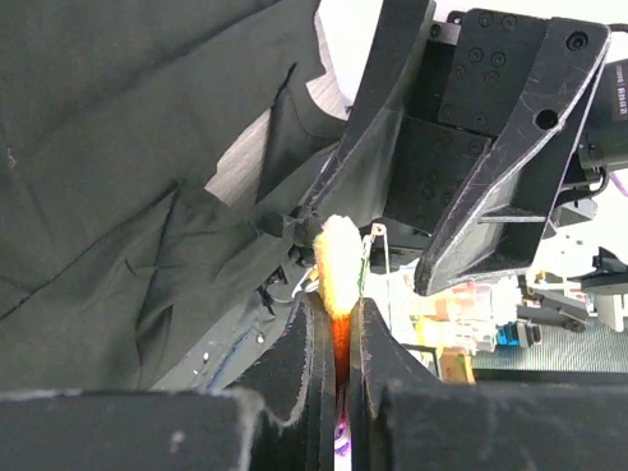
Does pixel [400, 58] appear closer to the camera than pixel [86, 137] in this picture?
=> Yes
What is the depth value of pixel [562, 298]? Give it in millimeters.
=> Roughly 1393 mm
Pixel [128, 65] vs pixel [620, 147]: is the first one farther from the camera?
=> Yes
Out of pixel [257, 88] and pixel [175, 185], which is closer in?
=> Pixel [175, 185]
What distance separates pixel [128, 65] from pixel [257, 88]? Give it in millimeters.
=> Roughly 172 mm
